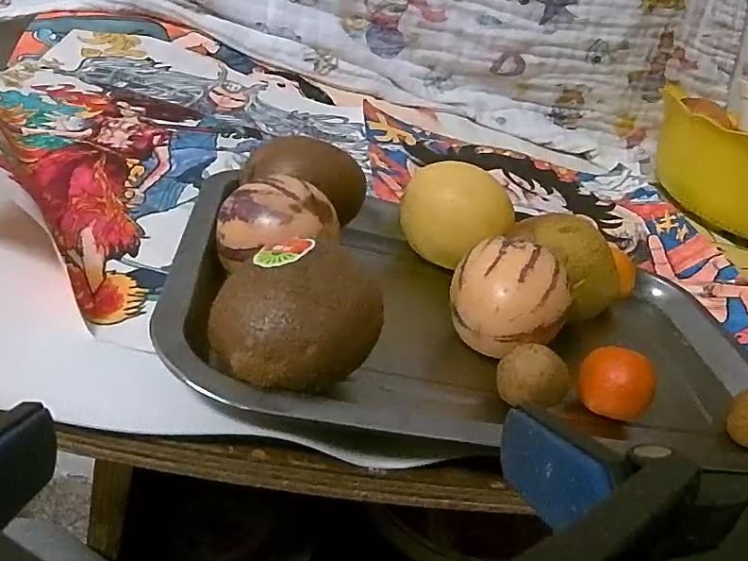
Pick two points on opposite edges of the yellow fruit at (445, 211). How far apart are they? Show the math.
True size ≈ 5.7 cm
Edges: (404, 239), (495, 179)
Apparent size = √((495 − 404)² + (239 − 179)²) = 109 px
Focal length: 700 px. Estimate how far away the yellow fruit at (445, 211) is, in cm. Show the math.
Depth = focal length × true size / apparent size = 700 × 5.7 / 109 = 36.6 cm
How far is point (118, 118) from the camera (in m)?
0.414
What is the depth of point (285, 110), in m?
0.543
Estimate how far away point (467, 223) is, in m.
0.339
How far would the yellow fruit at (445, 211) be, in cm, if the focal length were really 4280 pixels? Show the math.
Depth = focal length × true size / apparent size = 4280 × 5.7 / 109 = 223.8 cm
